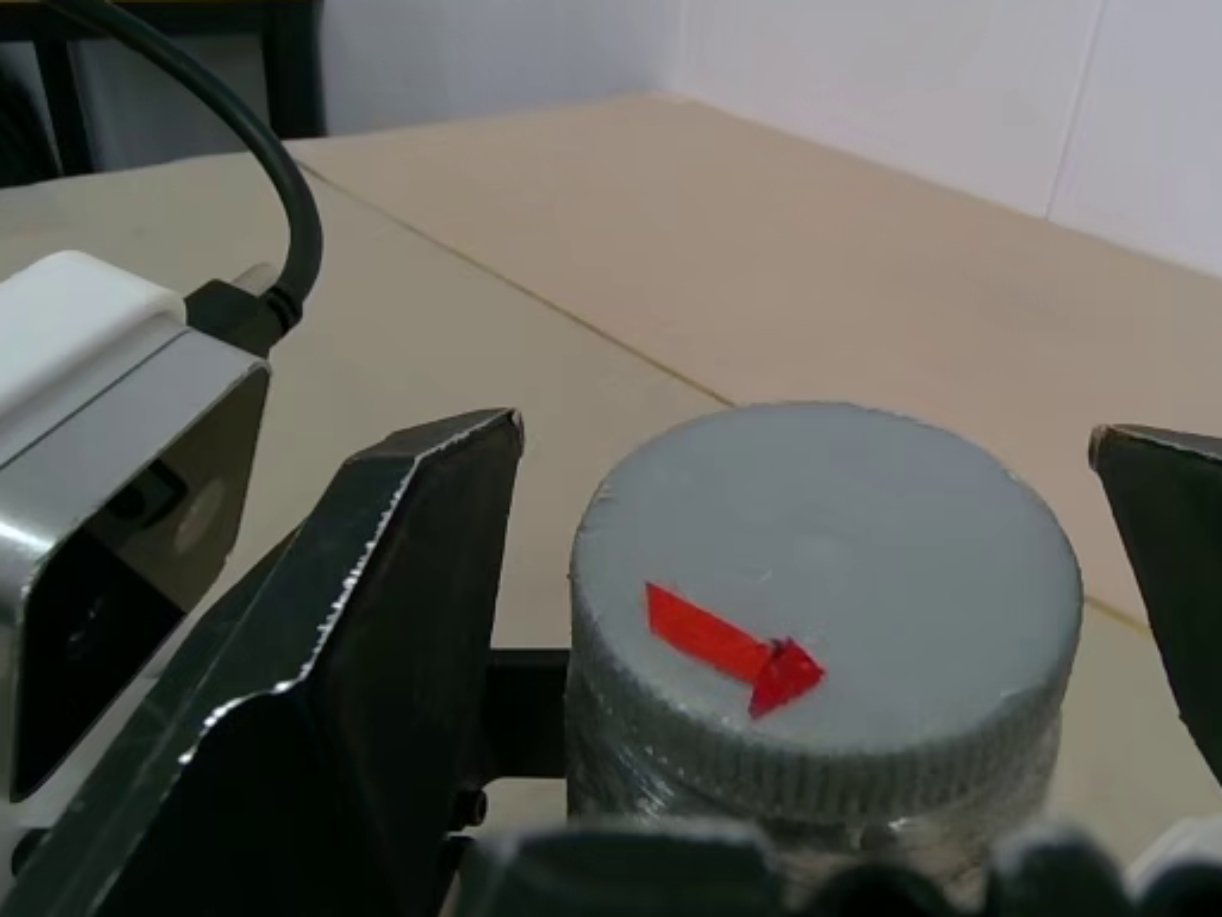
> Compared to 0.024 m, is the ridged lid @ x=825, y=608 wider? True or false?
true
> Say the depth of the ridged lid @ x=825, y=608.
Somewhere near 7.7 cm.
